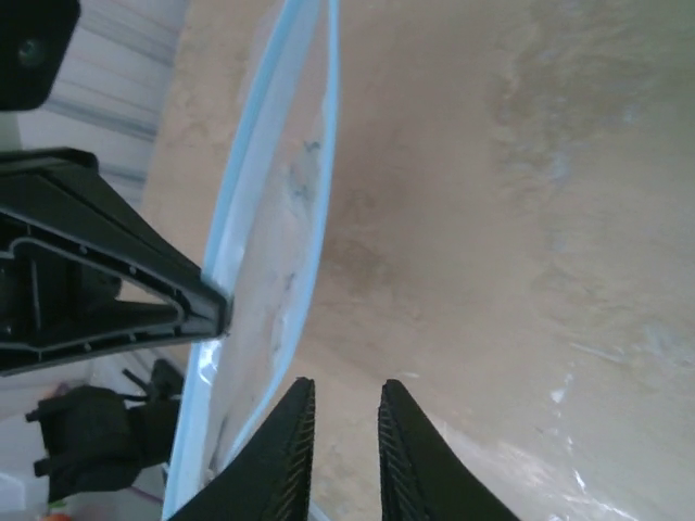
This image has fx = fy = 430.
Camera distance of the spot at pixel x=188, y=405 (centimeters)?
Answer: 15.3 cm
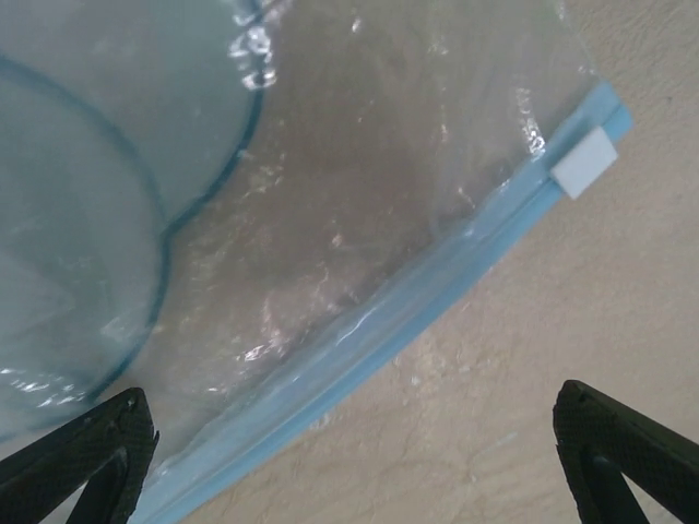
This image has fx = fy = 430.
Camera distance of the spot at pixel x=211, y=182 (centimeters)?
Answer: 8.5 cm
